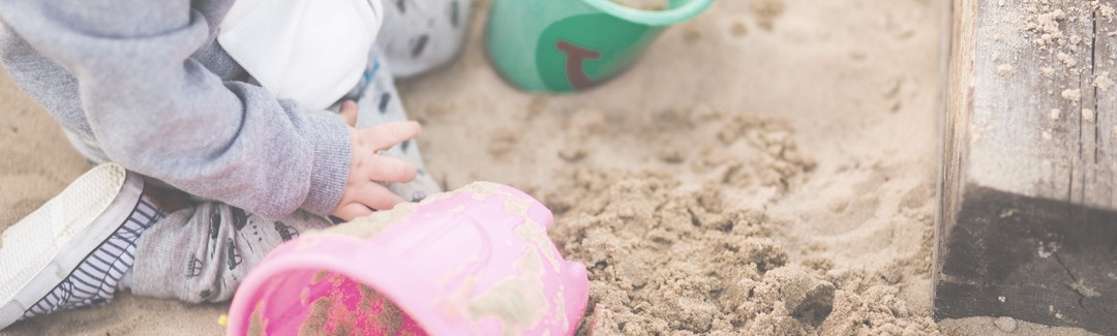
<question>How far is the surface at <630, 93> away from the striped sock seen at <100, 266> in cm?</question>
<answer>40.2</answer>
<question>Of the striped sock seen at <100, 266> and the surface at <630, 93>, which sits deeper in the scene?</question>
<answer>surface at <630, 93></answer>
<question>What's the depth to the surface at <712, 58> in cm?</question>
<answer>106.2</answer>
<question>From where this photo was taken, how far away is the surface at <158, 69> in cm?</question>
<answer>73.8</answer>
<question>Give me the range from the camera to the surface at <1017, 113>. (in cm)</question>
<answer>74.3</answer>
